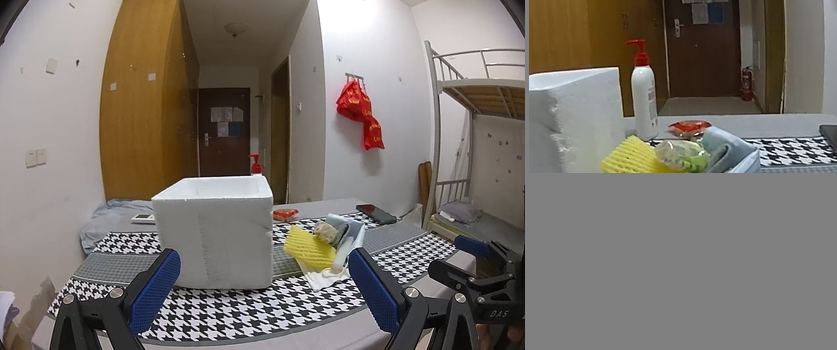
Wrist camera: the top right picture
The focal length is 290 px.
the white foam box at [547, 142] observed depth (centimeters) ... 32
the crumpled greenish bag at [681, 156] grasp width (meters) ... 0.04
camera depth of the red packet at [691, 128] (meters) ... 0.57
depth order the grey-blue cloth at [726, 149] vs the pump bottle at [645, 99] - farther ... pump bottle
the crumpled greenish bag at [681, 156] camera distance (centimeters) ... 34
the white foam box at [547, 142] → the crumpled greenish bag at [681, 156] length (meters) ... 0.16
